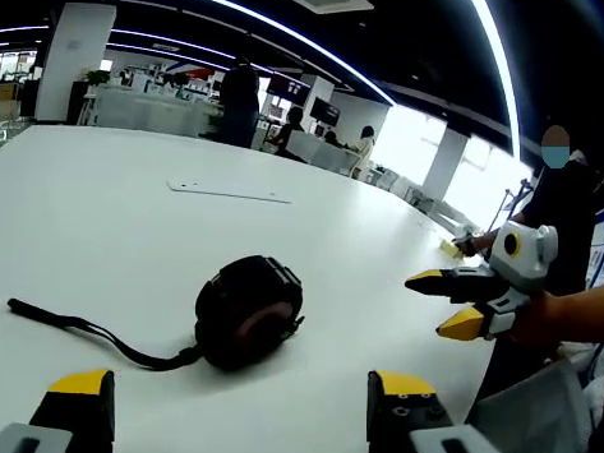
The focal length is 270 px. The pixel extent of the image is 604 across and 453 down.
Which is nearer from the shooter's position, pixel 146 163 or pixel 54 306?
pixel 54 306

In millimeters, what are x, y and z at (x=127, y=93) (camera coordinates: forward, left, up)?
(802, 658, 556)

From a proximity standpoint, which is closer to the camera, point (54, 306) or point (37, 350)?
point (37, 350)

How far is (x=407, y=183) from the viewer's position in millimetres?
5347

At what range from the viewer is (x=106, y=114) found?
0.77 m

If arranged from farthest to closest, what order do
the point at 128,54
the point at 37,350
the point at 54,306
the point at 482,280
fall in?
1. the point at 128,54
2. the point at 482,280
3. the point at 54,306
4. the point at 37,350

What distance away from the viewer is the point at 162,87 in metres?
3.96

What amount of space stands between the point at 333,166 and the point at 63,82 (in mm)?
4494

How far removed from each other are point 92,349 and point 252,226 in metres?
0.33

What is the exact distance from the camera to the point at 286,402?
0.18m

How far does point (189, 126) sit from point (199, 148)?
0.752 feet

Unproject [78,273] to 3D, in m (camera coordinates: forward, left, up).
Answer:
(0.192, 0.216, -0.042)

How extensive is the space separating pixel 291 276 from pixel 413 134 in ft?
21.46

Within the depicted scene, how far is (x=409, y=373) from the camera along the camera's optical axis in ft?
0.89

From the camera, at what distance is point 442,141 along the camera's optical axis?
5235 mm

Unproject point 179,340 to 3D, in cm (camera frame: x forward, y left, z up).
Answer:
(19.2, 10.1, -9.5)

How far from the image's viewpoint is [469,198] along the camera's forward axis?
4.72 metres

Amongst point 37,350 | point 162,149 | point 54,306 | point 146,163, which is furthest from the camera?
point 162,149

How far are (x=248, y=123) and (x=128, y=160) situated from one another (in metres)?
2.31

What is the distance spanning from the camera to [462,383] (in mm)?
288

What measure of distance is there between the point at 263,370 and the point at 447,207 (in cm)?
569.8

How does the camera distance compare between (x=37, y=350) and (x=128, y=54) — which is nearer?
(x=37, y=350)

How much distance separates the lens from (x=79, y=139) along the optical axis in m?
0.54
